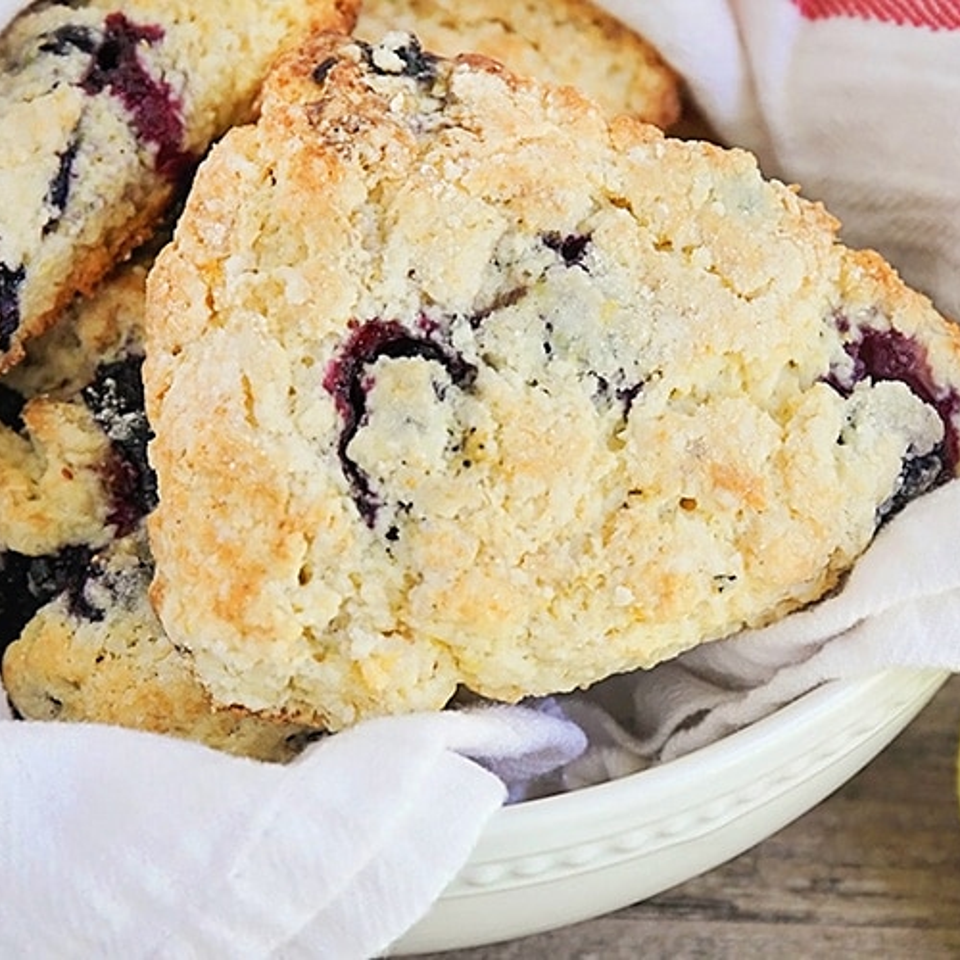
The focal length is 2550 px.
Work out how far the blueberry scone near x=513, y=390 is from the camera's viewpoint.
31.5 cm
